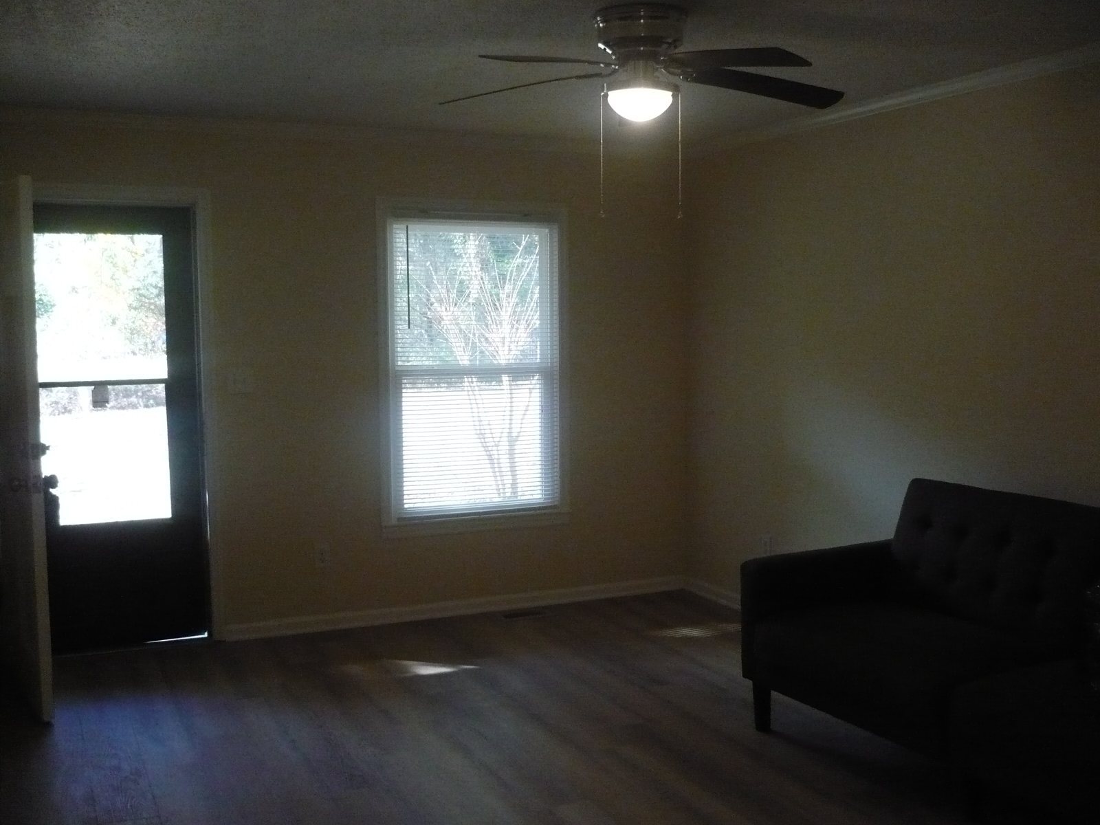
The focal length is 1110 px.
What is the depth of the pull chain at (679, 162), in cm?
340.0
